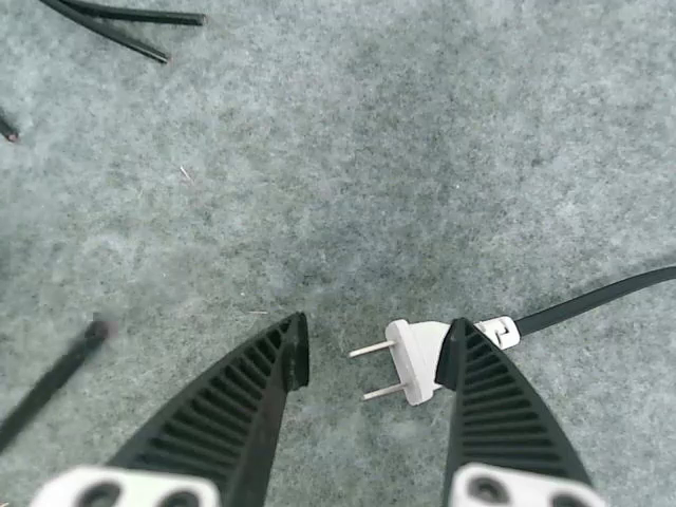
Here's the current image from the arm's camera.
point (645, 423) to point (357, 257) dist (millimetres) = 109
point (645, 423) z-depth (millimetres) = 156
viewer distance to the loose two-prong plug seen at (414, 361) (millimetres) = 141
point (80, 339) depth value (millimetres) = 151
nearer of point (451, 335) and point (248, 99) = point (451, 335)
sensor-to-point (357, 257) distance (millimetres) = 160
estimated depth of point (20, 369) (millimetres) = 148
